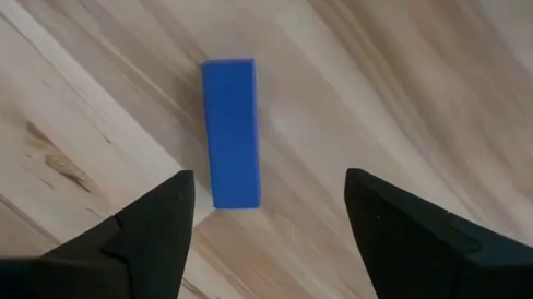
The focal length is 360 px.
Operator: left or right of the gripper, the bar at [233, 133]?
Robot: Left.
Operator: Along the approach direction, how far must the gripper still advance to reach the bar at [233, 133]?
Robot: Approximately 70 mm.
